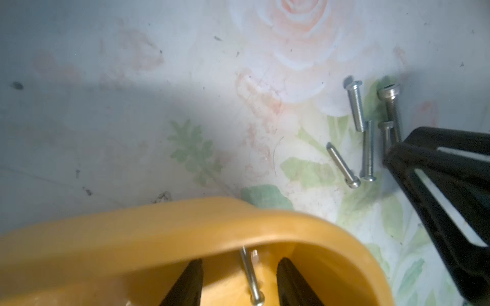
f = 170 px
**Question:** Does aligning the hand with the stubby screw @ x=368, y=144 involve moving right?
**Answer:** yes

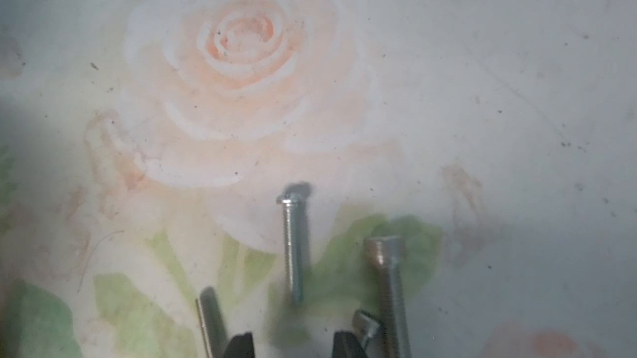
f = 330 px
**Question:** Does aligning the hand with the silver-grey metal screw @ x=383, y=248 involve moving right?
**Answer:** yes

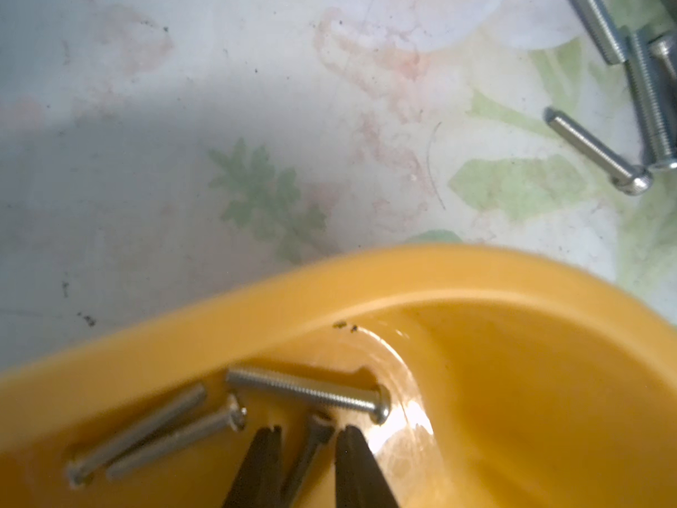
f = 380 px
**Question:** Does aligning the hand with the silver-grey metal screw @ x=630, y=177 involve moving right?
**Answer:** yes

